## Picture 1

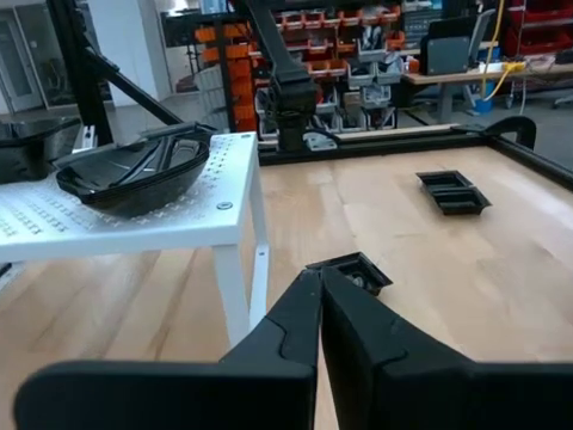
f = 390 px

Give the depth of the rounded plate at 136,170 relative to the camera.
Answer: 22.4 cm
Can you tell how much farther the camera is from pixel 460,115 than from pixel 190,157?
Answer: 293.3 cm
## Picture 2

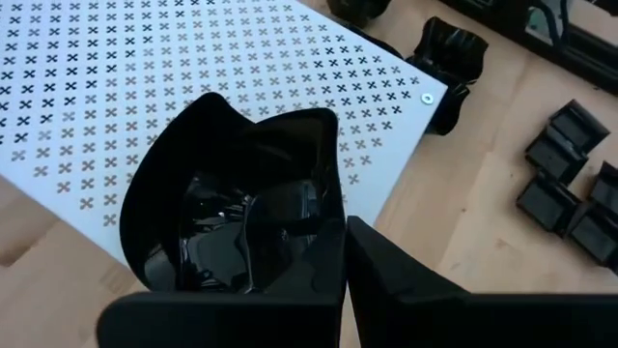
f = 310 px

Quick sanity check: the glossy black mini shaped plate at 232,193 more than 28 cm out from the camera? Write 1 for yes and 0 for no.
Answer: 0
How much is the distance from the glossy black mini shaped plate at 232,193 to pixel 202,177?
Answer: 1.9 cm
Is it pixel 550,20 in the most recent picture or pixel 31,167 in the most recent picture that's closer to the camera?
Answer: Pixel 31,167 in the most recent picture
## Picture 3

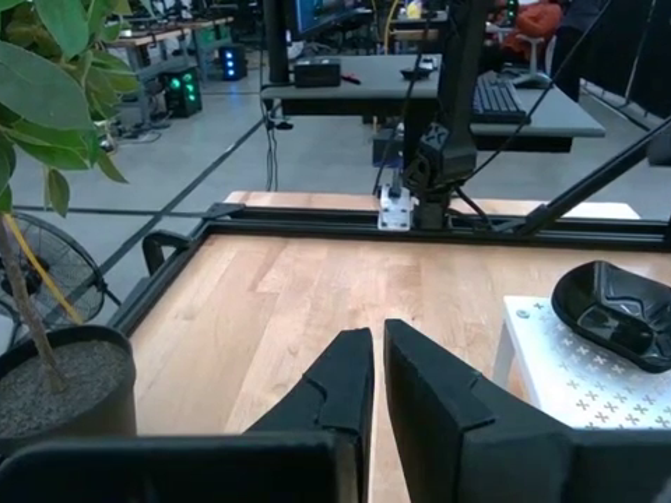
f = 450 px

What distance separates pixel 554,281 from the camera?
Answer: 61.4 cm
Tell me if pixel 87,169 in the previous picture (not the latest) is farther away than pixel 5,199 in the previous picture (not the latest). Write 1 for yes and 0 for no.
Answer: 0
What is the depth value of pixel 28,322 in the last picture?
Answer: 32.5 cm
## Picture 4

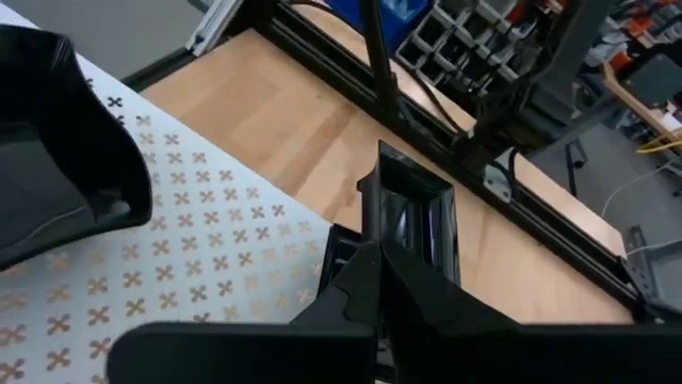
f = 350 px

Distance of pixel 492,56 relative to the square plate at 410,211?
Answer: 205.6 cm
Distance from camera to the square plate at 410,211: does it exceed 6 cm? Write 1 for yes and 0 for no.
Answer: 1
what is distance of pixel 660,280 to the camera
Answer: 249.7 cm
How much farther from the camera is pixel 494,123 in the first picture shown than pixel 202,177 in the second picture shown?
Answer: 55.5 cm
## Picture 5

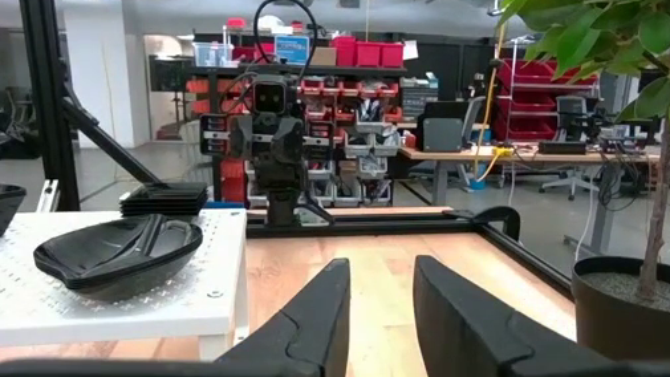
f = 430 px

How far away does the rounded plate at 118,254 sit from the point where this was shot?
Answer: 24.3 cm
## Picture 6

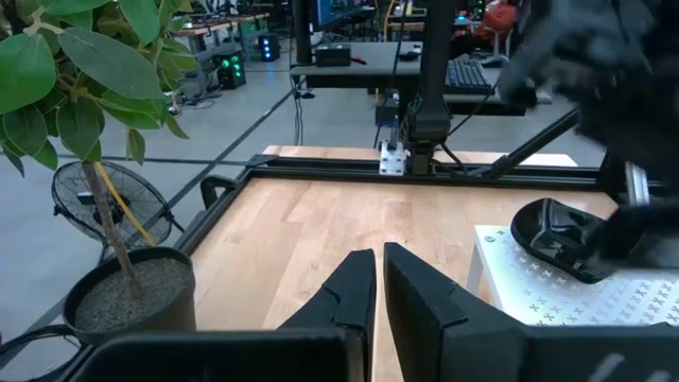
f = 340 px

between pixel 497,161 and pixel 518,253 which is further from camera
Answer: Pixel 497,161
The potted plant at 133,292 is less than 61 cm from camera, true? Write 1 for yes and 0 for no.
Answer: 1
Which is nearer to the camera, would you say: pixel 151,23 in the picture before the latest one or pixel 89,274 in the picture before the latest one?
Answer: Pixel 89,274 in the picture before the latest one
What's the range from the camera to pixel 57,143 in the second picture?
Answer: 17.6 cm
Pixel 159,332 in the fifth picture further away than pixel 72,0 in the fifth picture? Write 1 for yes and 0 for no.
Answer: 0
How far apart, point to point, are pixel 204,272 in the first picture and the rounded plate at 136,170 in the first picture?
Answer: 21.2 cm
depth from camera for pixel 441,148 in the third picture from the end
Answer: 49.4 cm
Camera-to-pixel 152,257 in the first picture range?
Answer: 46.0 cm
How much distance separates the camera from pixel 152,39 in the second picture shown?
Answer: 21.5 cm
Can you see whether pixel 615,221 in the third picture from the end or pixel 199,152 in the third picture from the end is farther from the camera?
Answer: Pixel 615,221 in the third picture from the end
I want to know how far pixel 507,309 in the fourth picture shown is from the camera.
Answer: 41.7 cm
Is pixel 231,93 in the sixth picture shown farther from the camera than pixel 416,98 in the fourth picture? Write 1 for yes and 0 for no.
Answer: 1
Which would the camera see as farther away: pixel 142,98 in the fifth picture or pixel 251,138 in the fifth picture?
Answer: Pixel 142,98 in the fifth picture
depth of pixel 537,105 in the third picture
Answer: 114.4 cm
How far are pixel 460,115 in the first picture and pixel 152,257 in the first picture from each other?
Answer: 325.5 cm
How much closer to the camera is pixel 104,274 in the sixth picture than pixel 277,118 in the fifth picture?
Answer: 23.2 cm
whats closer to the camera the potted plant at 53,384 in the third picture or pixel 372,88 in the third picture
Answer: The potted plant at 53,384 in the third picture
